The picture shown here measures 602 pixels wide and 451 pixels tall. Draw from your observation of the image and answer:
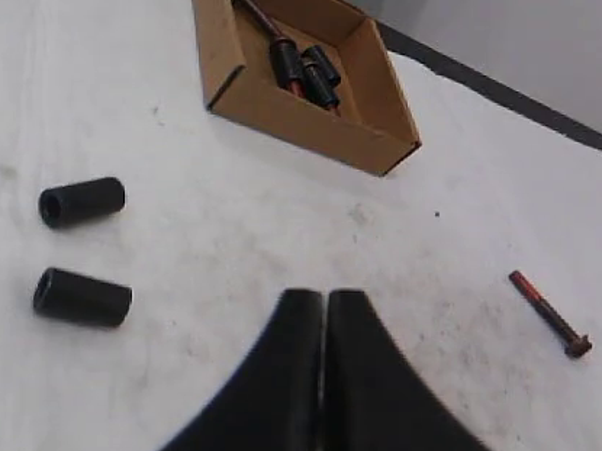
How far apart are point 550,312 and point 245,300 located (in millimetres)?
268

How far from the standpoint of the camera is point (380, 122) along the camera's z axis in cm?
52.2

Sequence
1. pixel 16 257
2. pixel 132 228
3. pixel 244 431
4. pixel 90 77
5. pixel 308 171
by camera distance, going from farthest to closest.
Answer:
1. pixel 308 171
2. pixel 90 77
3. pixel 132 228
4. pixel 16 257
5. pixel 244 431

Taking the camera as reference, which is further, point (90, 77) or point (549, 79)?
point (549, 79)

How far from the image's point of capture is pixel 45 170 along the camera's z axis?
0.325m

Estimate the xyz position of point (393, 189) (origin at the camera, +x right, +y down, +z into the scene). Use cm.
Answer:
(6.6, -2.6, 50.8)

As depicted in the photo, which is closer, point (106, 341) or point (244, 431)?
point (244, 431)

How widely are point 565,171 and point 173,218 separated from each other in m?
0.532

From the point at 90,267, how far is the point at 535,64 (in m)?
0.898

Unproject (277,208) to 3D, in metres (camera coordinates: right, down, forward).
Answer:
(-0.013, -0.010, 0.412)

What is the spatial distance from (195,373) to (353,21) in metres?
0.358

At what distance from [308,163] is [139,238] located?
0.155 m

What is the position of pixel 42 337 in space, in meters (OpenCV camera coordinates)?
(-0.096, 0.041, 0.278)

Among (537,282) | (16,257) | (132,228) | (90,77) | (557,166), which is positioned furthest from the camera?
(557,166)

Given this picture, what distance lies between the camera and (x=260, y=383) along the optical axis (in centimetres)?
8.7

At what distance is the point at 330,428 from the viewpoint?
107 millimetres

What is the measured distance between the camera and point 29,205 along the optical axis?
309 mm

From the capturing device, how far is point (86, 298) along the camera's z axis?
0.929 feet

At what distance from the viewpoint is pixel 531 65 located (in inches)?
41.45

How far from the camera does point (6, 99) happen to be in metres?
0.336

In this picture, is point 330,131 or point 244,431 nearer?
point 244,431

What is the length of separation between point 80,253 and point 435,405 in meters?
0.251

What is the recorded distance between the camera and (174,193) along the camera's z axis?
1.205 feet
